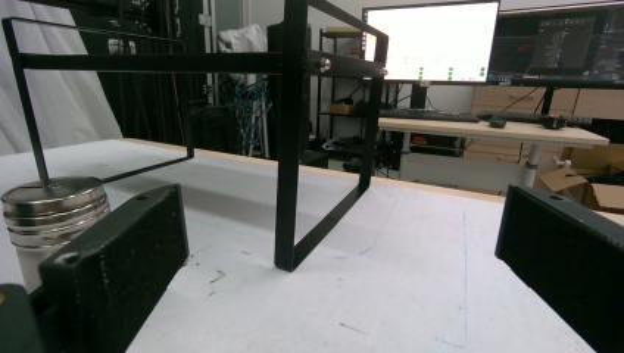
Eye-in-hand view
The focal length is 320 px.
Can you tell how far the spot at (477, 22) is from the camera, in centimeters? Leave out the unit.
138.7
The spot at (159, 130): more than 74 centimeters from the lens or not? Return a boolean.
True
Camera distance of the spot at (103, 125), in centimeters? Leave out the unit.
180.9
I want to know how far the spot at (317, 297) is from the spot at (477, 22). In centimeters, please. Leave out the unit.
157.5
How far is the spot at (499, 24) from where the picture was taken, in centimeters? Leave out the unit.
146.5
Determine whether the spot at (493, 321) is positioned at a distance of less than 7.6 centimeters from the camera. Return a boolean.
False
